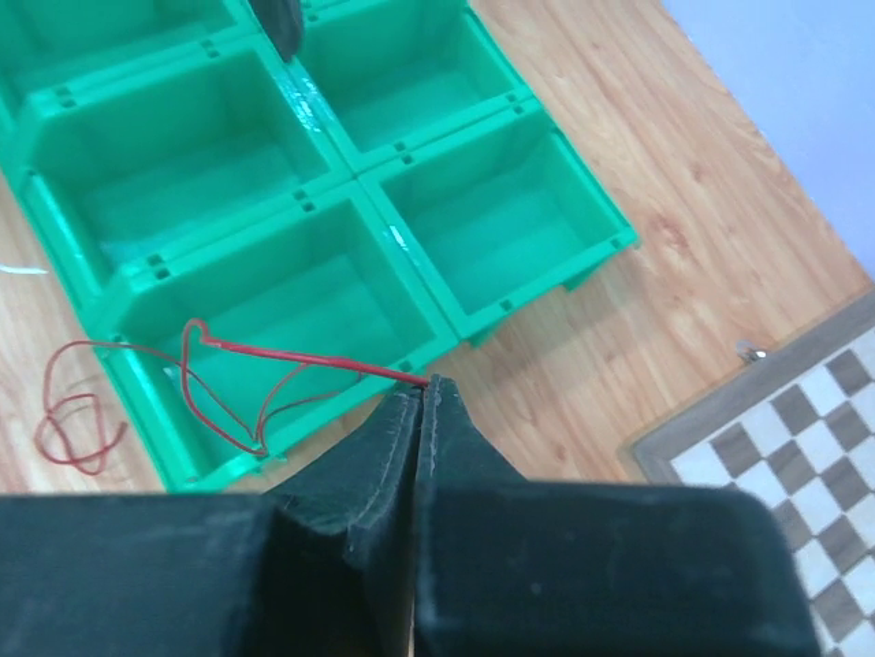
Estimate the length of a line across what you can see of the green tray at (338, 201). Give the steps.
Real span ≈ 39.0 cm
Opposite edges: (10, 186), (600, 186)
Span in the image = 600 - 10 = 590 px
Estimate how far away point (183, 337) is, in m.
0.381
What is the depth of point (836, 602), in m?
0.386
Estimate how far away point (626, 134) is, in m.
0.507
